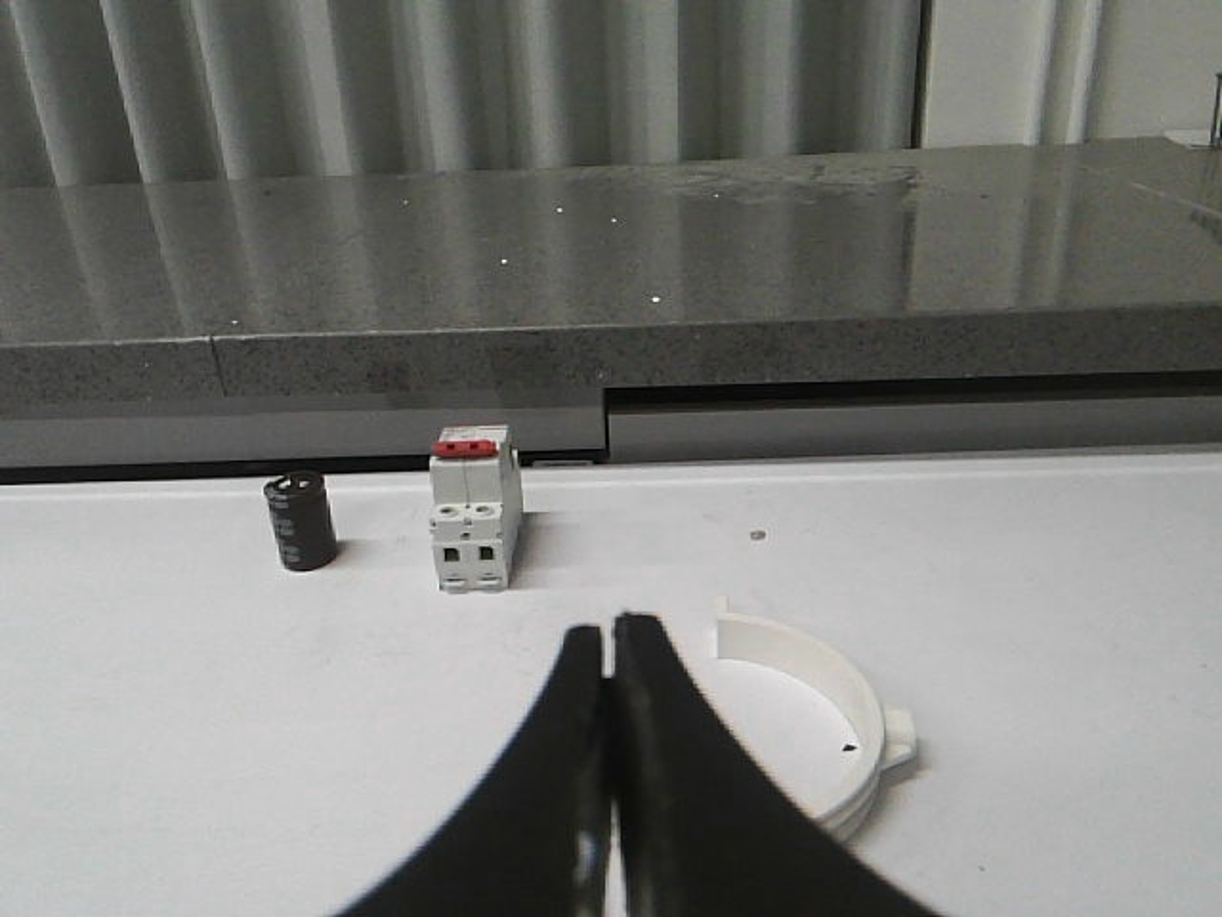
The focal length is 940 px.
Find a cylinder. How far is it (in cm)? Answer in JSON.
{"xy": [298, 505], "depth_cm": 48.6}
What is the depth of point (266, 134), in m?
1.097
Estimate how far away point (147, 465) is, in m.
0.616
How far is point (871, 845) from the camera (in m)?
0.325
